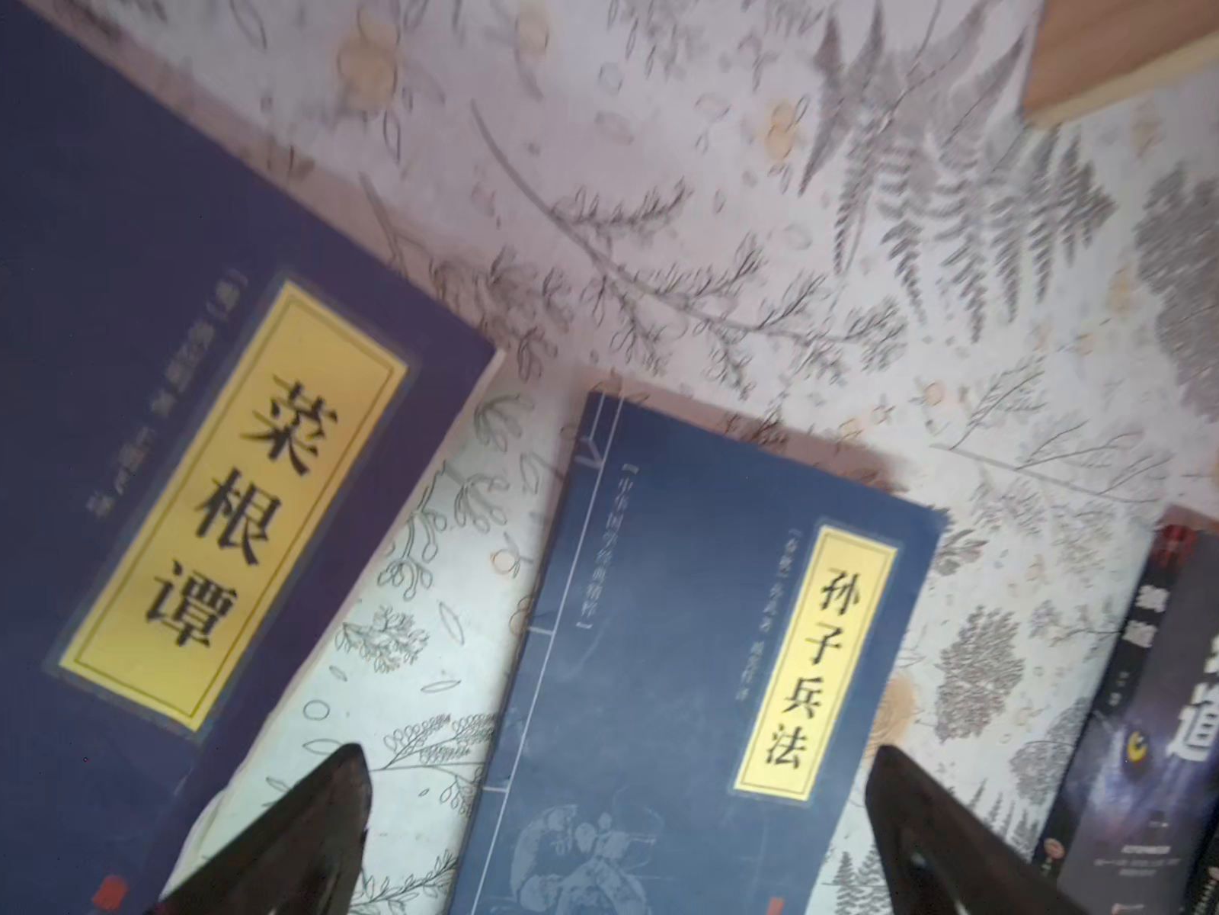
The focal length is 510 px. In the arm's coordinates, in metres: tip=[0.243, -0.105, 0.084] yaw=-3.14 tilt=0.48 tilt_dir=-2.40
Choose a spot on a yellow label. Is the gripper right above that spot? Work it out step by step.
Yellow label: at (187, 595)
Going straight down, the gripper lands at: (548, 621)
Offset right in the picture: about -0.083 m
Offset up in the picture: about 0.022 m
Picture right, in the arm's axes = (cos(yaw), sin(yaw)) = (cos(-3.14), sin(-3.14)) = (-1.000, -0.002)
Picture up, in the arm's axes = (-sin(yaw), cos(yaw)) = (0.002, -1.000)
Move = offset right * picture right + offset up * picture up = -0.083 * (-1.000, -0.002) + 0.022 * (0.002, -1.000) = (0.083, -0.022) m
Goal = tip + move = (0.243, -0.105) + (0.083, -0.022) = (0.326, -0.127) m
Length of the move = sqrt(0.083^2 + (-0.022)^2) = 0.086 m
Lined up (within 0.02 m)? 0.086 >= 0.02, so no
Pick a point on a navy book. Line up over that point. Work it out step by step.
Navy book: at (731, 576)
Going straight down, the gripper lands at: (548, 621)
Offset right in the picture: about 0.059 m
Offset up in the picture: about 0.007 m
Picture right, in the arm's axes = (cos(yaw), sin(yaw)) = (cos(-3.14), sin(-3.14)) = (-1.000, -0.002)
Picture up, in the arm's axes = (-sin(yaw), cos(yaw)) = (0.002, -1.000)
Move = offset right * picture right + offset up * picture up = 0.059 * (-1.000, -0.002) + 0.007 * (0.002, -1.000) = (-0.059, -0.007) m
Goal = tip + move = (0.243, -0.105) + (-0.059, -0.007) = (0.184, -0.112) m
Length of the move = sqrt((-0.059)^2 + (-0.007)^2) = 0.059 m
Lined up before moving (within 0.02 m)? 0.059 >= 0.02, so no
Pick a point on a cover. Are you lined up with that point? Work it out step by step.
Cover: at (1153, 767)
Going straight down, the gripper lands at: (548, 621)
Offset right in the picture: about 0.320 m
Offset up in the picture: about -0.122 m
Picture right, in the arm's axes = (cos(yaw), sin(yaw)) = (cos(-3.14), sin(-3.14)) = (-1.000, -0.002)
Picture up, in the arm's axes = (-sin(yaw), cos(yaw)) = (0.002, -1.000)
Move = offset right * picture right + offset up * picture up = 0.320 * (-1.000, -0.002) + (-0.122) * (0.002, -1.000) = (-0.320, 0.121) m
Goal = tip + move = (0.243, -0.105) + (-0.320, 0.121) = (-0.077, 0.016) m
Length of the move = sqrt((-0.320)^2 + 0.121^2) = 0.342 m
Lined up (within 0.02 m)? 0.342 >= 0.02, so no
